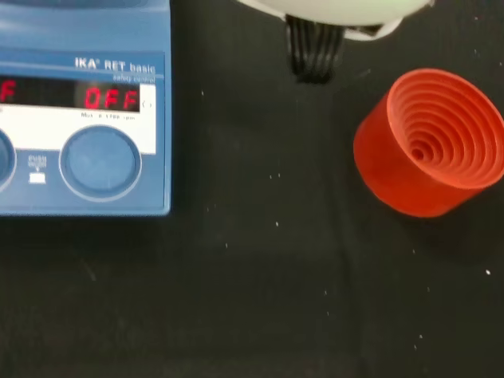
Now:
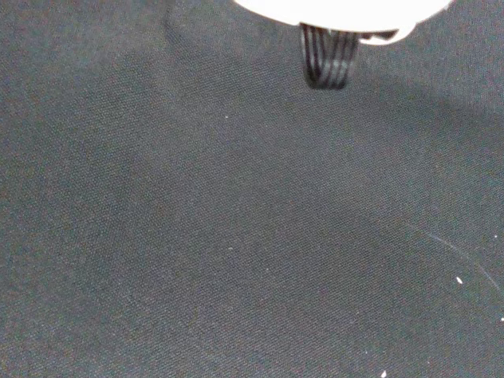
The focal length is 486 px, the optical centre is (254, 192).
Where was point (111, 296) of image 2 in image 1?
out of view
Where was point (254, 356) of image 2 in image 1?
out of view
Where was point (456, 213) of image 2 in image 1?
out of view
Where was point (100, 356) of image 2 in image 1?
out of view
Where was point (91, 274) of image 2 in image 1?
out of view
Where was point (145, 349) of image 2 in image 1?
out of view
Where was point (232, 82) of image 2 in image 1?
out of view
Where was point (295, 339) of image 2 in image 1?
out of view
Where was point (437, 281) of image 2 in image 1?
out of view
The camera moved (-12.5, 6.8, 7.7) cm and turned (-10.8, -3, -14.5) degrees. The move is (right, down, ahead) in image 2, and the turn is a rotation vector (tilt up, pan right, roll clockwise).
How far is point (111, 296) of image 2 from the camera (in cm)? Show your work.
Same point in image 1: out of view, so can't triangulate
Depth: about 15.4 cm
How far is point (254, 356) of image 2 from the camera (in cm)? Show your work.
Same point in image 1: out of view, so can't triangulate
Depth: about 16.5 cm
